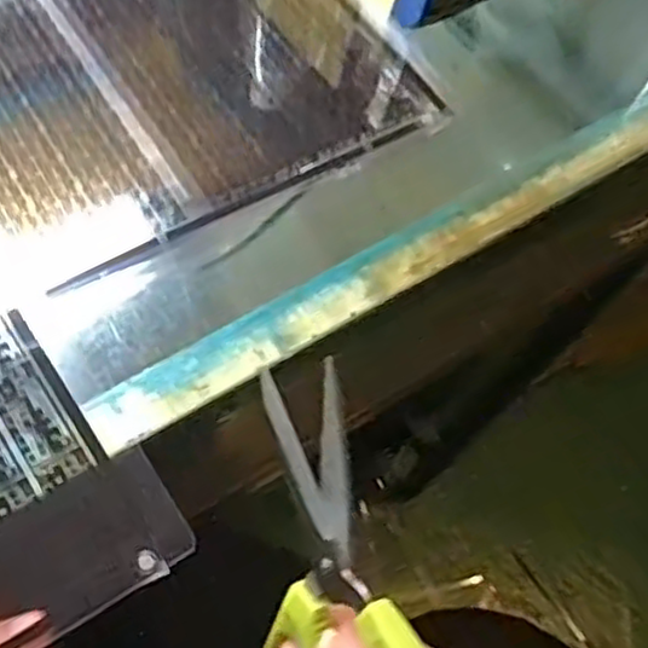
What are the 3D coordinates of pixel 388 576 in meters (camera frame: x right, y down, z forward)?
(0.074, 0.318, 1.066)

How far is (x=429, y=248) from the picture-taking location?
0.355 metres

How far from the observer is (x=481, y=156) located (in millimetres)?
679

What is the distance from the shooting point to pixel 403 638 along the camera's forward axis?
256 mm

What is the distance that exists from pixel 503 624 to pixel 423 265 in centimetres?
35.1

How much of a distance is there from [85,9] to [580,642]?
1.003 m

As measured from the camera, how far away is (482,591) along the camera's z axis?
109.4cm

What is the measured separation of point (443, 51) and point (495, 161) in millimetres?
93

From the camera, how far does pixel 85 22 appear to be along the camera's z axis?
37.4 cm

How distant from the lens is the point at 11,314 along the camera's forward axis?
0.290 metres

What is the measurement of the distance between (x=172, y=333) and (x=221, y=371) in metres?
0.024

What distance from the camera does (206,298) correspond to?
12.54 inches

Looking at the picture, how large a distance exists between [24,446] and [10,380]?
1.01 inches

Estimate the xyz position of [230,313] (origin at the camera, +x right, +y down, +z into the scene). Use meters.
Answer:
(-0.037, -0.004, 0.319)

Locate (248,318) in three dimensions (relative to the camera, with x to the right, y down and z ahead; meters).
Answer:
(-0.031, -0.002, 0.320)

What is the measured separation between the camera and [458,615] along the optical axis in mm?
609

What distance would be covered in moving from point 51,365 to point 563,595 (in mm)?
985

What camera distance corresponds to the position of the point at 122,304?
308 mm
